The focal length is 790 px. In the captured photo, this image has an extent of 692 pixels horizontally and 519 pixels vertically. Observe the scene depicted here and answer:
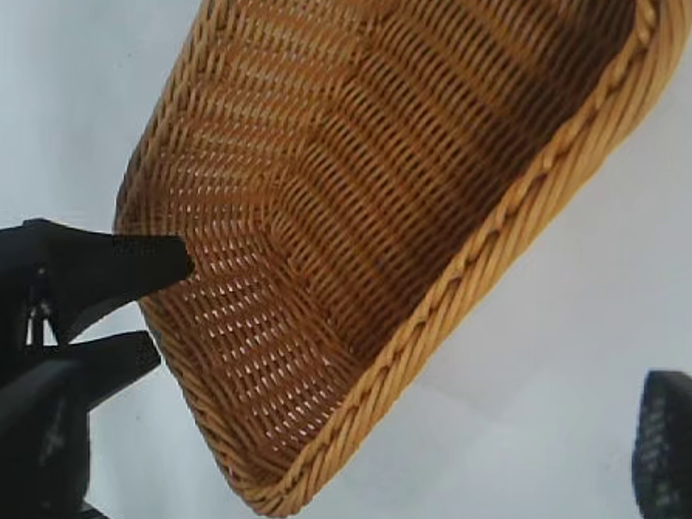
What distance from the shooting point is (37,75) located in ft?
2.05

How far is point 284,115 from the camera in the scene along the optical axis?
39.4 cm

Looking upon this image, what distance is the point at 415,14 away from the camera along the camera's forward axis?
35.6 centimetres

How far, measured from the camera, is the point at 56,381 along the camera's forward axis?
0.365 feet

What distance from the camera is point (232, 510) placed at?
0.50 meters

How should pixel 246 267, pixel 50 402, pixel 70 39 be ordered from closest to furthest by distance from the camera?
1. pixel 50 402
2. pixel 246 267
3. pixel 70 39

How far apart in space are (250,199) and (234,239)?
2.3 centimetres

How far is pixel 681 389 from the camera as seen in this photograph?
11.0 centimetres

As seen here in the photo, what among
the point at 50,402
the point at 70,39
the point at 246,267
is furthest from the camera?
the point at 70,39

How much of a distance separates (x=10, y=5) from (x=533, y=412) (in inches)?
21.29

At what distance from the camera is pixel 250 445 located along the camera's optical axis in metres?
0.34

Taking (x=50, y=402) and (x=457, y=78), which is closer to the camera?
(x=50, y=402)

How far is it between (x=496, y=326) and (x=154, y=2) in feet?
1.03

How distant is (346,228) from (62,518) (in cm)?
28.8

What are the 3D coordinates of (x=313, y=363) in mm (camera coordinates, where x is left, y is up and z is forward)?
(15, -49, 383)

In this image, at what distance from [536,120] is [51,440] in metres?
0.25

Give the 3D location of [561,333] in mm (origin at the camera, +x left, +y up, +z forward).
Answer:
(-87, -30, 323)

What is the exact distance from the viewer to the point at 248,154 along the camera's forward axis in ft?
1.30

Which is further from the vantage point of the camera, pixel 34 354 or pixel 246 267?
pixel 246 267

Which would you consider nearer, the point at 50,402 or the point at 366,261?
the point at 50,402

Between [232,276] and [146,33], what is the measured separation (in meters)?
0.21

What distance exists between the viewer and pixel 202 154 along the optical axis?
1.249 ft

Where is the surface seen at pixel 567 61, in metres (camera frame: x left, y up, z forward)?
(-0.087, 0.078, 0.308)
